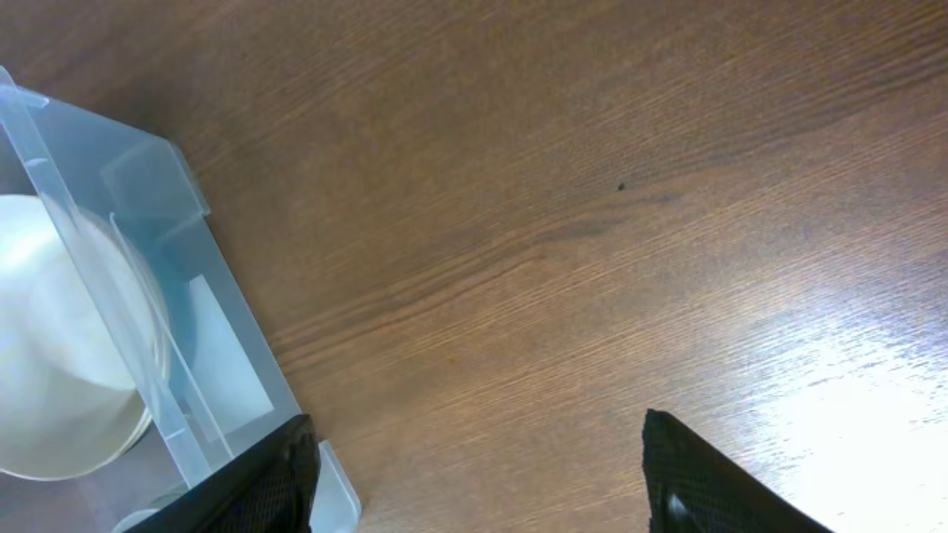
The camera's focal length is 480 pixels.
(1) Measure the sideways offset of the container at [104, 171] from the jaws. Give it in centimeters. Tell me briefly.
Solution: I'd say 23.1 cm left.
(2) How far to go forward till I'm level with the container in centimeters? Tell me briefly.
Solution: About 22.3 cm.
